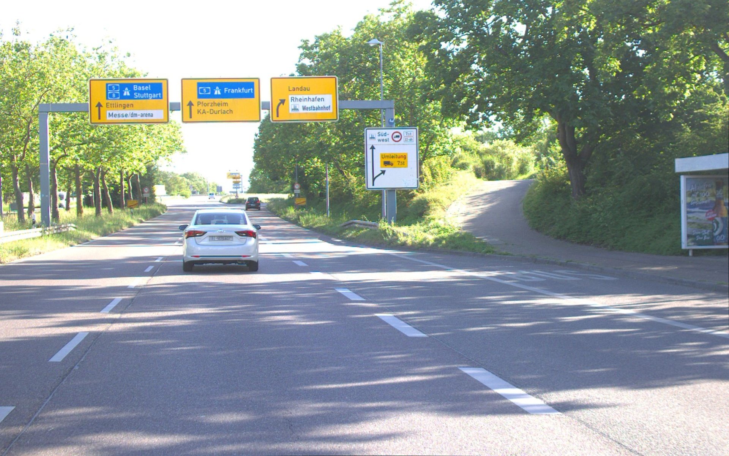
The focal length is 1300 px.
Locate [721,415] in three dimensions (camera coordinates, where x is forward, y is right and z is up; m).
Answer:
(9.38, 2.59, -1.37)

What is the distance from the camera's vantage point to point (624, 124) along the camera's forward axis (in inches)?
1608

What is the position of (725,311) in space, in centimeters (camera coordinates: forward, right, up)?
(1873, 523, -125)

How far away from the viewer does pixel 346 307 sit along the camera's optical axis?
19176 millimetres

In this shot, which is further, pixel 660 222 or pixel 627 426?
pixel 660 222

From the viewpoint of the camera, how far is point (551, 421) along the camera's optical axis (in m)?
9.15

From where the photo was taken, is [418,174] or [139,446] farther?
[418,174]

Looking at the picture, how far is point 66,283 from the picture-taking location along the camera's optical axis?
79.3ft

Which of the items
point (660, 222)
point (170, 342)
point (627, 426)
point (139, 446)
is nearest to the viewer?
point (139, 446)

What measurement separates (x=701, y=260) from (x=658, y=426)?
72.3 ft

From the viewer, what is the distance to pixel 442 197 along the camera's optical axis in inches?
2098

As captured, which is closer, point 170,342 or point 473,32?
point 170,342

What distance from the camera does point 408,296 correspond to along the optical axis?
2140 cm

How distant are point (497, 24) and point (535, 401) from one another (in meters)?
30.1

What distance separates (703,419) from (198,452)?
366 centimetres

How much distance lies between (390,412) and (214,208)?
21278 millimetres

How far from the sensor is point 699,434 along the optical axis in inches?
339

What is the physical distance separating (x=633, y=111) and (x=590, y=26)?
316 cm

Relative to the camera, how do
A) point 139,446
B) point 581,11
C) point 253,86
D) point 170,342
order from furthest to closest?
point 253,86 > point 581,11 > point 170,342 > point 139,446

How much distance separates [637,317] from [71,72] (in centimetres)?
4953

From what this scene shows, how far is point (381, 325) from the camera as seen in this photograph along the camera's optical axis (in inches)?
642

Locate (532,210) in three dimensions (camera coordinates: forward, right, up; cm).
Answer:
(5056, 661, 51)

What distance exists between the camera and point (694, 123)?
37944 millimetres
